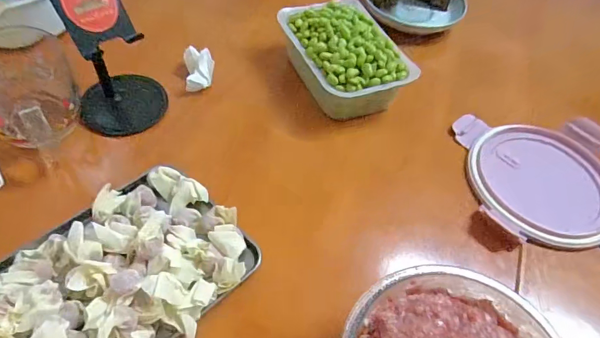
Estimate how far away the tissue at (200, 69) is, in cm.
48.5
